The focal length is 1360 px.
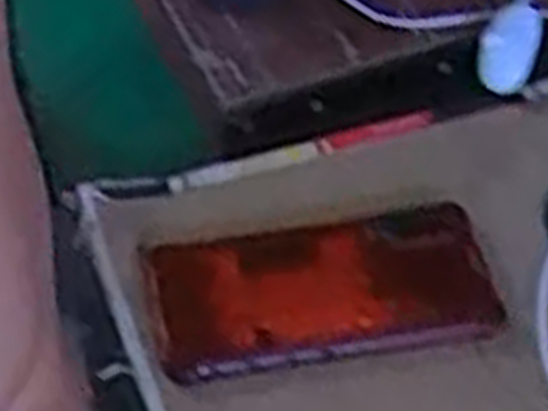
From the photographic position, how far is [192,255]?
67.6cm

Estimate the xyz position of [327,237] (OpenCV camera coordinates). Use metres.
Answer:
(0.026, 0.016, 0.674)

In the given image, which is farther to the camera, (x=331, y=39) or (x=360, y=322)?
(x=331, y=39)

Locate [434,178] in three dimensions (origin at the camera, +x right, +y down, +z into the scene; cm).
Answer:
(8.3, -1.4, 71.4)

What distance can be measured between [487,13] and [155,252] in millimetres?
234

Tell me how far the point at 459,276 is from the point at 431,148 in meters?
0.091

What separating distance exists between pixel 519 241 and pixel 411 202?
57 mm

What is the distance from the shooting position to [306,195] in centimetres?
70.7

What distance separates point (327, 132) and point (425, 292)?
0.401 feet

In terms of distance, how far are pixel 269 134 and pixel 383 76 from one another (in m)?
0.073

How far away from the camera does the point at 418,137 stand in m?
0.733

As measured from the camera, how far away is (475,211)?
27.47 inches

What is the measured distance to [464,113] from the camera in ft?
2.439

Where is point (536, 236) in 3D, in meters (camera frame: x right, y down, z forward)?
(0.131, 0.016, 0.689)

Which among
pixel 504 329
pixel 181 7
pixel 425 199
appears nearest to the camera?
pixel 504 329

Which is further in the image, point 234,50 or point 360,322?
point 234,50

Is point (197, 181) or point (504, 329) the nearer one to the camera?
point (504, 329)

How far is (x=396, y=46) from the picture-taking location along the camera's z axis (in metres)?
0.761

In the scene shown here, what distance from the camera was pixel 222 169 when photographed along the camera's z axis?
72.1 centimetres

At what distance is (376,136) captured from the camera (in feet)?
2.399

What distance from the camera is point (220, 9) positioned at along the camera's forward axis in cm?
77.9

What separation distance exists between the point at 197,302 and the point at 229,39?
183 millimetres

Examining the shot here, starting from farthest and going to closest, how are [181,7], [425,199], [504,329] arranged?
[181,7]
[425,199]
[504,329]
